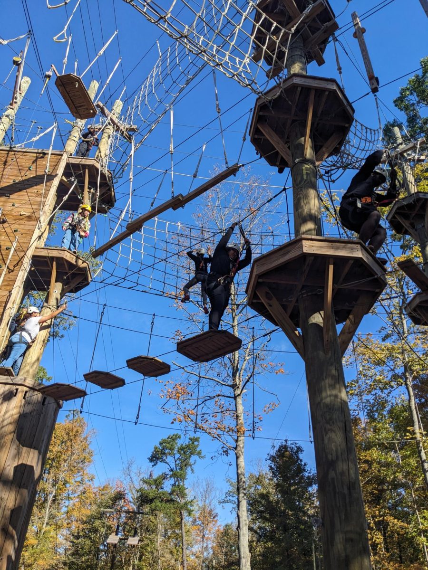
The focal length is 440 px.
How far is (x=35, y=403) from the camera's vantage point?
7.70 m

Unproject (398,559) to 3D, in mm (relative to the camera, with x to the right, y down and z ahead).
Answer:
(8291, 12356, 19828)

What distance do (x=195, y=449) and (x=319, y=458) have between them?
3296cm

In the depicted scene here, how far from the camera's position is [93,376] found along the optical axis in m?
7.28

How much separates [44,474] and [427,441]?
22.4 metres

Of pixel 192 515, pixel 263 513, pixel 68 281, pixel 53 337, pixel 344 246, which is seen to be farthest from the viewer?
pixel 192 515

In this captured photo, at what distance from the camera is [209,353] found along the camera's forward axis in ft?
20.5

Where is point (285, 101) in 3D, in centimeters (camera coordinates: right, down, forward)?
(98, -254, 610)

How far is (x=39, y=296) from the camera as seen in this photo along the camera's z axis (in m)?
16.5

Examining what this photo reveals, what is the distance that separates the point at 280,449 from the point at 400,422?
10.4 metres

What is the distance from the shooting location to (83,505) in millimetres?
28297

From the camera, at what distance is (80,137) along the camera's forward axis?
11.4m

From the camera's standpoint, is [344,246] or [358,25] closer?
[344,246]

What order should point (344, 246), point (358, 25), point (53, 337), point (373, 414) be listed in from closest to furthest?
point (344, 246), point (358, 25), point (53, 337), point (373, 414)

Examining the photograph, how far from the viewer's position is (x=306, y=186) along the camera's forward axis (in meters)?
5.36

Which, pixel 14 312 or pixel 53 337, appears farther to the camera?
pixel 53 337

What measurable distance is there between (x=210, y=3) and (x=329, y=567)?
6821mm

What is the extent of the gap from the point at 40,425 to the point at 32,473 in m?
0.77

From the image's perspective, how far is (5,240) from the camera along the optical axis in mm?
9500

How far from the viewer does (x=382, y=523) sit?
21.6 meters

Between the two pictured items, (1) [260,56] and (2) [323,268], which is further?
(1) [260,56]

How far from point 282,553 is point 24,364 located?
20318mm

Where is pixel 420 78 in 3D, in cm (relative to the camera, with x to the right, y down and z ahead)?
(785, -789, 1678)
